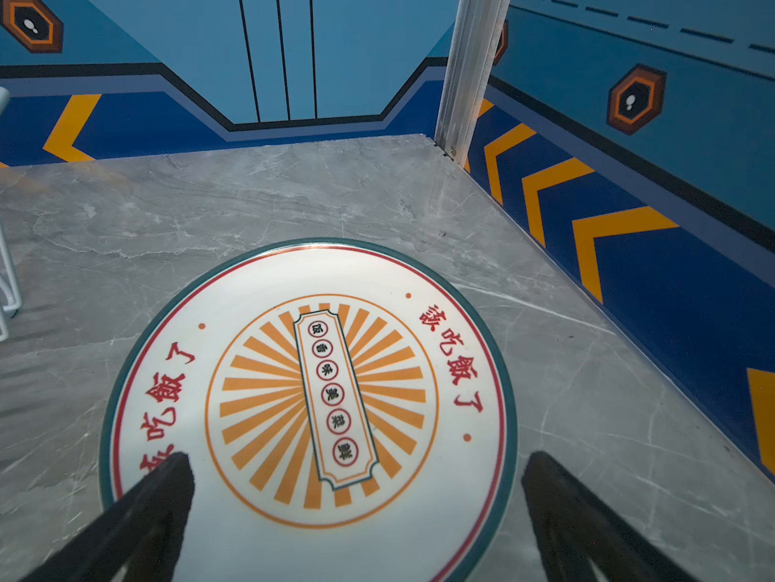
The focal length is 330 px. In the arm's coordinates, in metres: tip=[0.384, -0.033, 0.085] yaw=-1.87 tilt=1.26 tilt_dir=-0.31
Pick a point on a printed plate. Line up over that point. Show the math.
Printed plate: at (311, 403)
Where the gripper would land: (354, 512)
Gap right in the picture ~ -0.021 m
Gap up in the picture ~ 0.042 m
Picture right, in the arm's axes = (cos(yaw), sin(yaw)) = (cos(-1.87), sin(-1.87)) = (-0.295, -0.956)
Picture up, in the arm's axes = (-sin(yaw), cos(yaw)) = (0.956, -0.295)
Move = gap right * picture right + gap up * picture up = -0.021 * (-0.295, -0.956) + 0.042 * (0.956, -0.295) = (0.046, 0.008) m
New position = tip + move = (0.384, -0.033) + (0.046, 0.008) = (0.430, -0.025) m
Length of the move = sqrt(0.046**2 + 0.008**2) = 0.047 m
Lined up already (within 0.02 m)? 0.047 >= 0.02, so no
